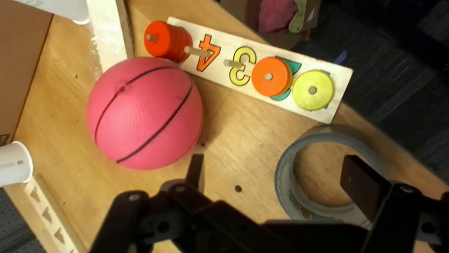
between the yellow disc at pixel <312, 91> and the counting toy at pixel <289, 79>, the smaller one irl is the yellow disc.
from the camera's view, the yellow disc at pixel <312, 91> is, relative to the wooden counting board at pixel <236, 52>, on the right.
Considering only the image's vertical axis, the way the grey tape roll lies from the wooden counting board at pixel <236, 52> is down.
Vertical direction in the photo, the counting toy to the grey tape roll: down.
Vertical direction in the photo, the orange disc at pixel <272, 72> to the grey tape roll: down.
